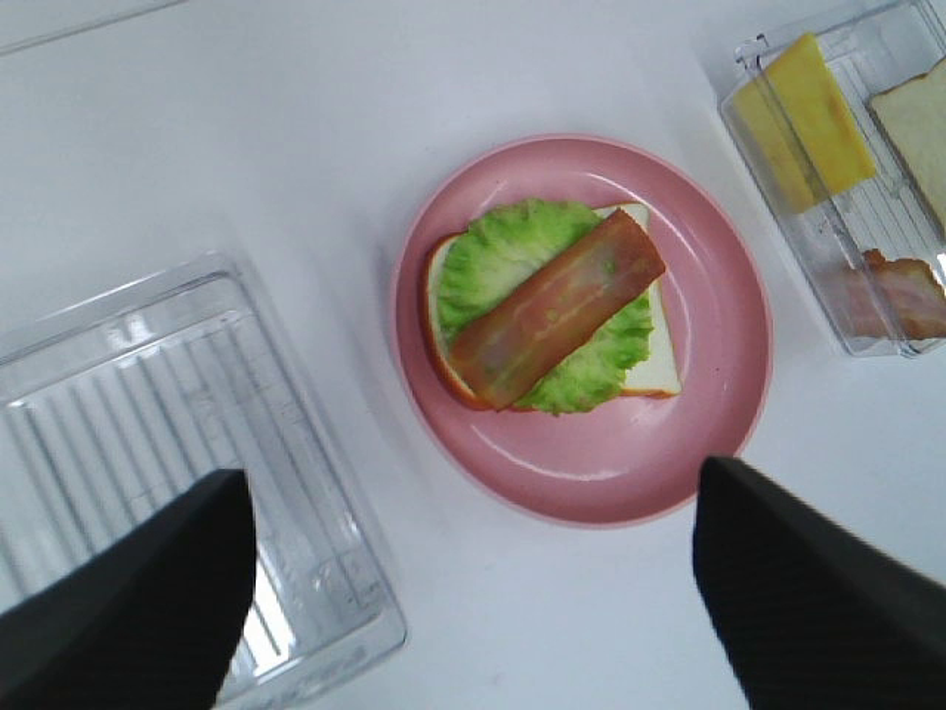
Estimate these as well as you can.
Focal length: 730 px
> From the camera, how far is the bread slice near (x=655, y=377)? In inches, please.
15.4 inches
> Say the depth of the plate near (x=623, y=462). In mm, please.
398 millimetres
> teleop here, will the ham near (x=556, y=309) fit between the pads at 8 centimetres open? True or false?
true
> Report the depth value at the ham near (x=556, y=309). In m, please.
0.374 metres
